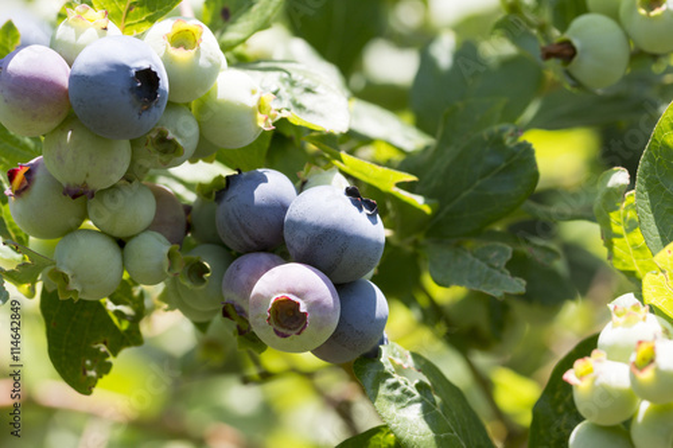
| the blueberry cluster @ (307, 268) depth value (meters) | 0.18 |
| object width the blueberry cluster @ (307, 268) (meters) | 0.03 |
